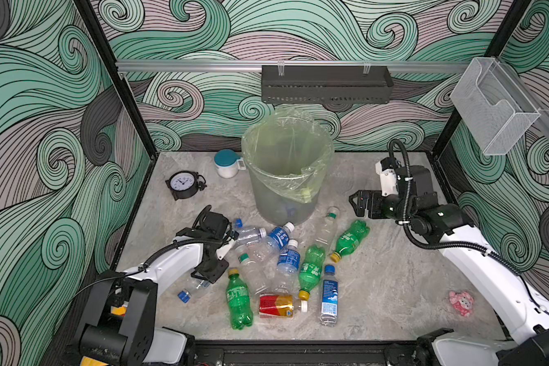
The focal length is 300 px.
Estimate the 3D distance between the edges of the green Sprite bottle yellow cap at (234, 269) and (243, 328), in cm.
16.2
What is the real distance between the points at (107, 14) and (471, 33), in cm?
107.7
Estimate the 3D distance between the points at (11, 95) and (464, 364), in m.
1.054
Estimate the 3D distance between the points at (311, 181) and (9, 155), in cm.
67.6
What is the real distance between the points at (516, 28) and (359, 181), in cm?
64.9
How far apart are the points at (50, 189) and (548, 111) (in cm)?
125.2
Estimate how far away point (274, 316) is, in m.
0.799
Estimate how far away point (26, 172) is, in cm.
66.0
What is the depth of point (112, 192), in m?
0.995
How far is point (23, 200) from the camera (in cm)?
65.4
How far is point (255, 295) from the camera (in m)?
0.812
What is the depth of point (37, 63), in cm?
68.8
